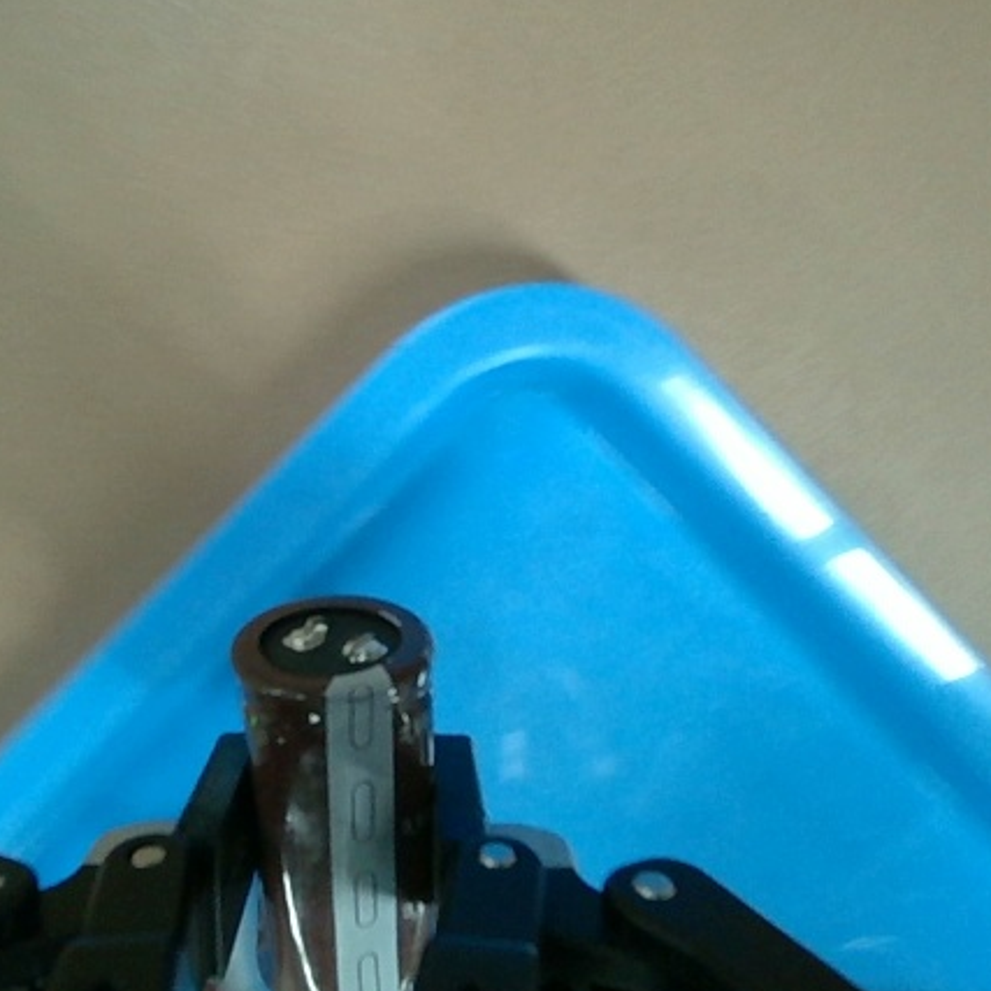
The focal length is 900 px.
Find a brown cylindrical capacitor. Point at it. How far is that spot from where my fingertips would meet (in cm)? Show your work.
Where the fingertips would meet: pixel (343, 818), depth ≈ 16.4 cm
Brown cylindrical capacitor: pixel (333, 667), depth ≈ 12.6 cm
Forward = object depth − fingertip depth = 12.6 − 16.4 = -3.8 cm
Right of the fingertips ≈ 0.1 cm
Down from the fingertips ≈ -3.6 cm
Total distance = √(forward² + right² + down²) = √((-3.8)² + 0.1² + (-3.6)²) = 5.2 cm
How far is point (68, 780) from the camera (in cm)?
19.2
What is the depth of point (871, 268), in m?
0.19
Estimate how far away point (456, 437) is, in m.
0.20
